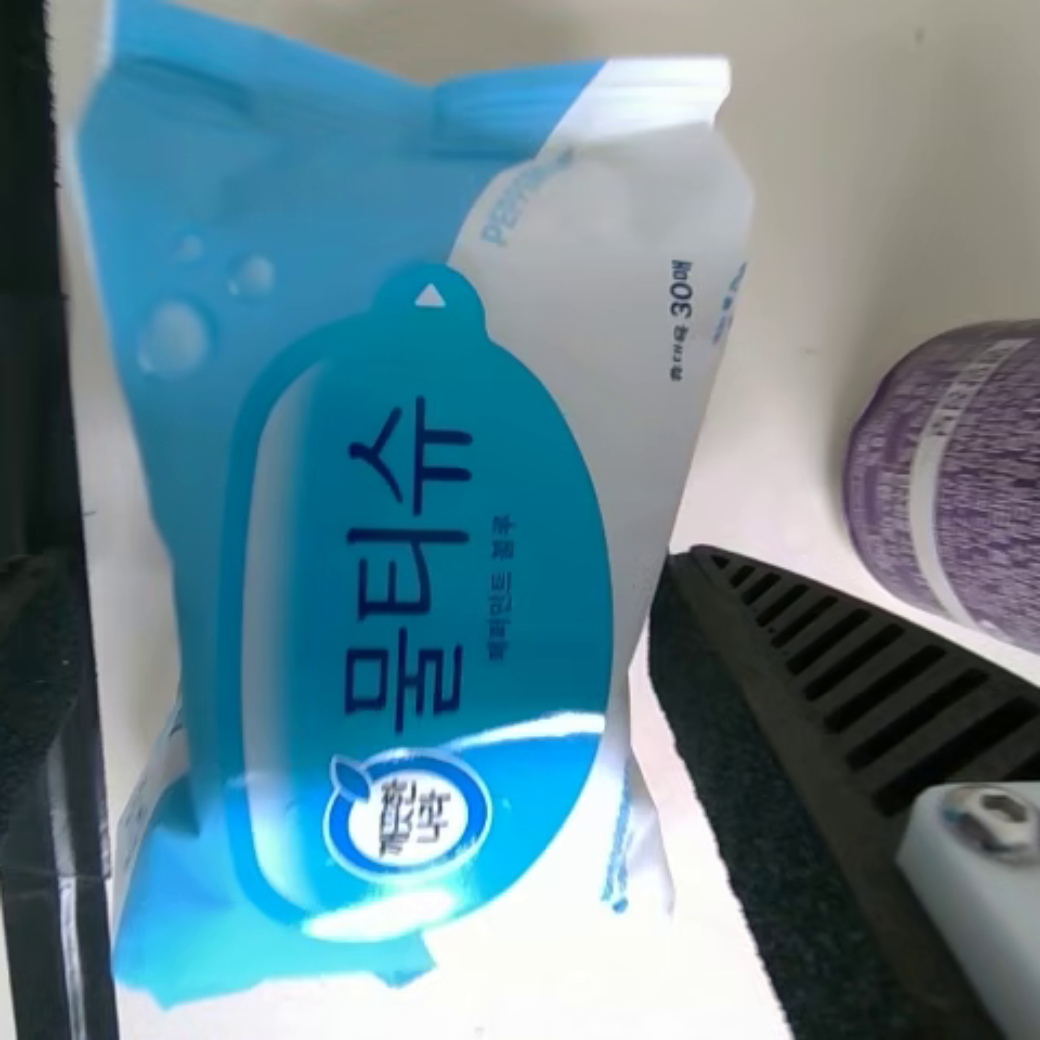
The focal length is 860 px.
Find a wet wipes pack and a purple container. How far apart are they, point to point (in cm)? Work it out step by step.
Wet wipes pack: at (414, 499), depth ~ 9.9 cm
Purple container: at (1010, 488), depth ~ 12.4 cm
Difference across the image ~ 8.7 cm
Depth difference = 12.4 - 9.9 = 2.5 cm
Straight-line distance = sqrt(difference across the image**2 + depth difference**2) = sqrt(8.7**2 + 2.5**2) = 9.1 cm
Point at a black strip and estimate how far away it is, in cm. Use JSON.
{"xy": [3, 412], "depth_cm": 14.0}
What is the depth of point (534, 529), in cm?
10.2
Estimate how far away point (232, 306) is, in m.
0.10
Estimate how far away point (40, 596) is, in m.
0.11
